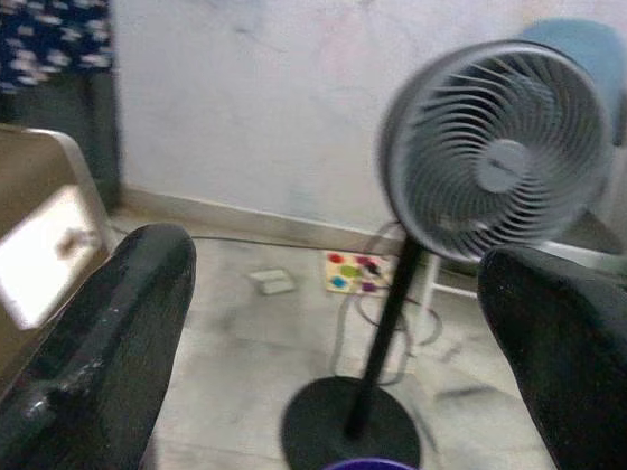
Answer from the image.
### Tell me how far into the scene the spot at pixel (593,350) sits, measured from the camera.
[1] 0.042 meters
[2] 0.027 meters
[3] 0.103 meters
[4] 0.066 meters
[4] 0.066 meters

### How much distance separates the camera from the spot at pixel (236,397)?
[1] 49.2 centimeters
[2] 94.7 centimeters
[2] 94.7 centimeters

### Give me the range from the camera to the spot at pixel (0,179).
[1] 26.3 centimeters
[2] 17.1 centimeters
[1] 26.3 centimeters

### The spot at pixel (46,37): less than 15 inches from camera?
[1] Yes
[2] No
[2] No

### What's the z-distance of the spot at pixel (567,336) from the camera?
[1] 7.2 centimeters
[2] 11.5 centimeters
[1] 7.2 centimeters

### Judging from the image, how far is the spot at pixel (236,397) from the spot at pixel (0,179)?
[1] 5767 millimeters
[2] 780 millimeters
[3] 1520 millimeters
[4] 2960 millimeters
[2] 780 millimeters

